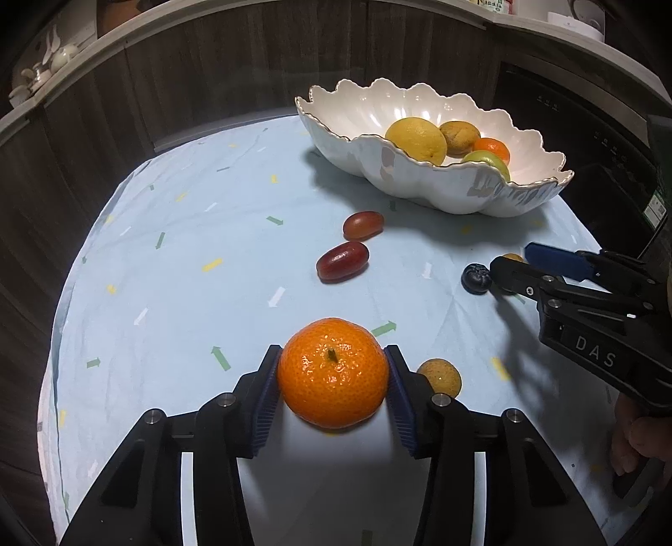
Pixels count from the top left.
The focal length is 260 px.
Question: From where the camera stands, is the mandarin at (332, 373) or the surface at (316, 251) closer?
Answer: That would be the mandarin at (332, 373).

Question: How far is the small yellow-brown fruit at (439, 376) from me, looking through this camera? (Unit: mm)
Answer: Somewhere near 103 mm.

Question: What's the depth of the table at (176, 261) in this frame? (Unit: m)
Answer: That's 0.165 m.

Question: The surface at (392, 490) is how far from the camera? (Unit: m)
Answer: Looks like 0.087 m.

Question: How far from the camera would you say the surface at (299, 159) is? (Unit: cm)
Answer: I'd estimate 24.8 cm.

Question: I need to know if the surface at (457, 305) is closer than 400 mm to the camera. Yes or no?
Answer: Yes

